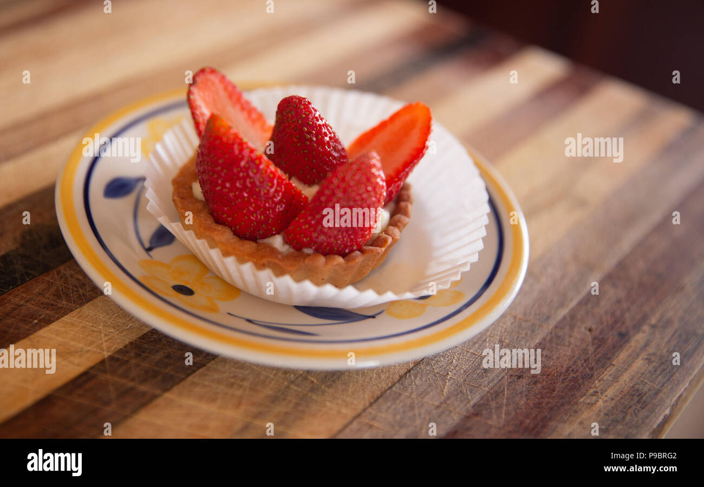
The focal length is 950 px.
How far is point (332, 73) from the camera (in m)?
0.45
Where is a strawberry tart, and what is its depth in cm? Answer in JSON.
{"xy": [296, 183], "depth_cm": 33.3}
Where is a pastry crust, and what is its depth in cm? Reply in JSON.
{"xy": [290, 260], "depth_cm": 31.2}
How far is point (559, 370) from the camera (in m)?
0.32
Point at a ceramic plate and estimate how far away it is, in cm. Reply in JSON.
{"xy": [235, 312], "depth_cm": 30.4}
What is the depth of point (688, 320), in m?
0.35
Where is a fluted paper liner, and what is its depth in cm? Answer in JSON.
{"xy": [417, 244], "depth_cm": 35.1}
